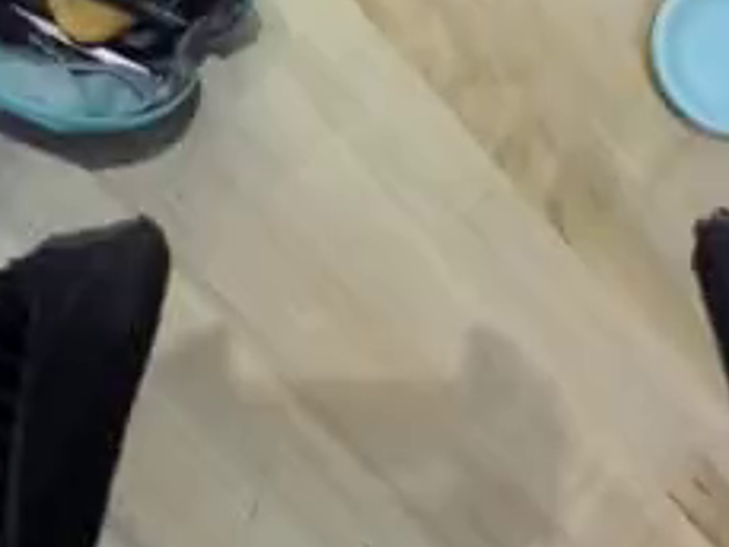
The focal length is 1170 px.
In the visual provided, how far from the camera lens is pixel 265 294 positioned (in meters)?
0.503

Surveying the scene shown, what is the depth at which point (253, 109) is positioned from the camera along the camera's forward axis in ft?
1.650

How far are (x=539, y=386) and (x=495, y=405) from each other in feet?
0.074

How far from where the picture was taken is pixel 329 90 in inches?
20.08

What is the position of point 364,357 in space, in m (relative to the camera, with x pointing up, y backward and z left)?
(-0.036, -0.511, 0.000)

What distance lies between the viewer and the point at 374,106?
1.687ft

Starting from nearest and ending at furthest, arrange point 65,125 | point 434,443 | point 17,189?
point 65,125, point 17,189, point 434,443

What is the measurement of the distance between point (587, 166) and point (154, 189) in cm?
19.7

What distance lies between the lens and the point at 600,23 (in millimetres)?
538

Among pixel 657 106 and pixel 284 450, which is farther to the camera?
pixel 657 106

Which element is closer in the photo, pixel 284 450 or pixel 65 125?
pixel 65 125

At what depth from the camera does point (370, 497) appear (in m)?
0.511

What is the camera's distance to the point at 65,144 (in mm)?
486

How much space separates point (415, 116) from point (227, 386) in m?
0.144

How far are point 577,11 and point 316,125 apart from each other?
0.451 feet

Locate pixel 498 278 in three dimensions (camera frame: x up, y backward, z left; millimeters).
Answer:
(-2, -524, -60)

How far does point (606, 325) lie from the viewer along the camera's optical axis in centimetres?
53.5

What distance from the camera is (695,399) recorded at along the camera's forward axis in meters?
0.544

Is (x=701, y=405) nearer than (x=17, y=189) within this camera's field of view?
No

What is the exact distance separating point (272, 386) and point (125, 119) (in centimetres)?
14.0

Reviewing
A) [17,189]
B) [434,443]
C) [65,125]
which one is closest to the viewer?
[65,125]

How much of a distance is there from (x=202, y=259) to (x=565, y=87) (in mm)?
184

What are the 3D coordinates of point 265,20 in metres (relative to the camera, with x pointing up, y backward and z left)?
(0.111, -0.504, 0.043)
